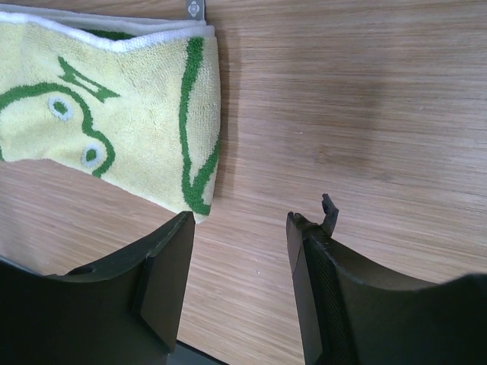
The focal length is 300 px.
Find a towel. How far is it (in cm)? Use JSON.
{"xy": [110, 98], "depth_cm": 19.6}
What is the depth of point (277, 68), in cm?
16.1
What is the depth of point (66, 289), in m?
0.04
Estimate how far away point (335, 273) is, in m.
0.07
